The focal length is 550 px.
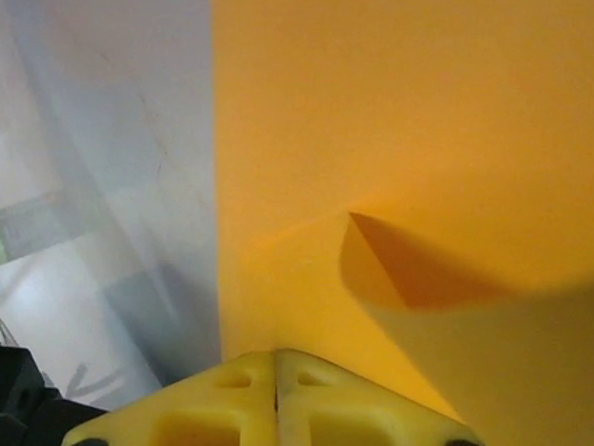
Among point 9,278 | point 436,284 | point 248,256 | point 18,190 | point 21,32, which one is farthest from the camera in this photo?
point 9,278

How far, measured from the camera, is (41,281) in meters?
0.308

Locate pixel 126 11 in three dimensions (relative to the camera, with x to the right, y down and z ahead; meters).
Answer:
(-0.033, -0.040, 0.101)

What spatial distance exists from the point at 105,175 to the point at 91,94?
0.024m

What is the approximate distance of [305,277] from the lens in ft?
0.275

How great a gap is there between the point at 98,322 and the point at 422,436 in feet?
0.592

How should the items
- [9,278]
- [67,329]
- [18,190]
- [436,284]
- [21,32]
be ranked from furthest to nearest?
[9,278] > [67,329] > [18,190] > [21,32] > [436,284]

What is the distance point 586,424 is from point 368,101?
39 mm

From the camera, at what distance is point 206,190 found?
0.333 ft

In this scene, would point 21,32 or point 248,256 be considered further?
point 21,32

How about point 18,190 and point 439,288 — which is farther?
point 18,190

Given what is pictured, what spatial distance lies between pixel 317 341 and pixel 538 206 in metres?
0.046

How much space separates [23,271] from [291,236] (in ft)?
1.078

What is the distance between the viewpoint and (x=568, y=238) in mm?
49

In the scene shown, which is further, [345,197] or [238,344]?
[238,344]

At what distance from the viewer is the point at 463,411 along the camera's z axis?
69mm

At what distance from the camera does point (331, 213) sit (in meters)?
0.073

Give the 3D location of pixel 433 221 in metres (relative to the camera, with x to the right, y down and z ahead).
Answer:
(0.015, 0.000, 0.060)

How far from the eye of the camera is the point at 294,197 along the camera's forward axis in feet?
0.256

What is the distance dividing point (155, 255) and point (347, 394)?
7.5cm

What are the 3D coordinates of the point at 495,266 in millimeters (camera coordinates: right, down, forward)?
(20, 4, 56)

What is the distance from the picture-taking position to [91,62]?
0.124 meters

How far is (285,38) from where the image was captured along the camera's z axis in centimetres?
6.8
